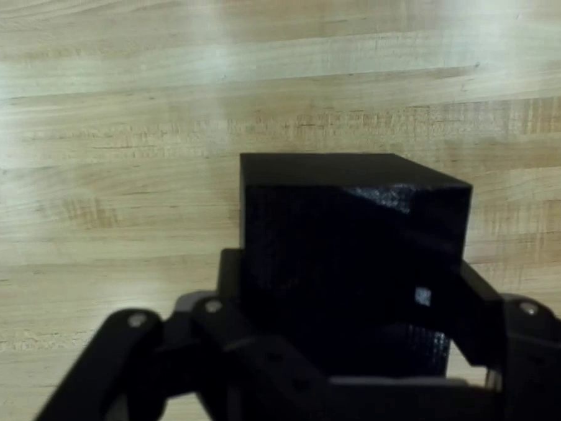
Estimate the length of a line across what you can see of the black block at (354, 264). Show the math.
Physical span ≈ 6.2 cm
Edges: (241, 263), (446, 265)
Span in the image = √((446 - 241)² + (265 - 263)²) = 205 px
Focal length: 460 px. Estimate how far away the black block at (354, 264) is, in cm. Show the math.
Depth = focal length × physical span / span in the image = 460 × 6.2 / 205 = 13.9 cm
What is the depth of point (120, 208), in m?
0.362
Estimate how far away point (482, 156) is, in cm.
35.1
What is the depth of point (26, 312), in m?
0.386
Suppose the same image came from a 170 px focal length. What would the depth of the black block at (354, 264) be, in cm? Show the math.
Depth = focal length × physical span / span in the image = 170 × 6.2 / 205 = 5.1 cm
